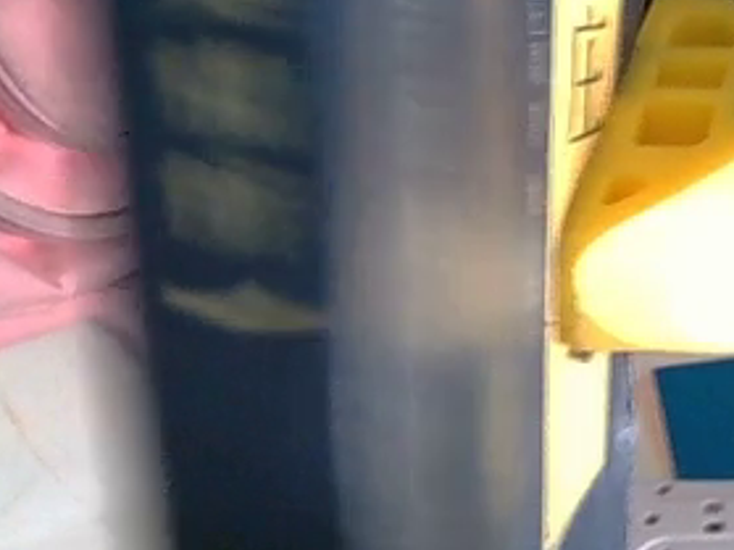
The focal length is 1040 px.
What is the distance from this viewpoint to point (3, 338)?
397 millimetres

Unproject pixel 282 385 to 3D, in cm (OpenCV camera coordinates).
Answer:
(-0.4, 0.6, 5.8)

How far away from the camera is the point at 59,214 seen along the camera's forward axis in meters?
0.32

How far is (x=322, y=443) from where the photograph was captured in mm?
59

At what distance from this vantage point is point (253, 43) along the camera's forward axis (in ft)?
0.18

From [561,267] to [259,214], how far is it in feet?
0.23

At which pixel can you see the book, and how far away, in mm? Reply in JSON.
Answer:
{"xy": [356, 285], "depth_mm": 58}

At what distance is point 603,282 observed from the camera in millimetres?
123

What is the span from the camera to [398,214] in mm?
60

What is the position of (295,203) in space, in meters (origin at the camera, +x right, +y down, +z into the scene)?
(-0.004, -0.004, 0.057)

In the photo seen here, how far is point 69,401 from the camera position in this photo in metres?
0.43

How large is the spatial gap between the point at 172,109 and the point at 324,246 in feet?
0.04

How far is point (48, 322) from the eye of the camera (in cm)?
41.9
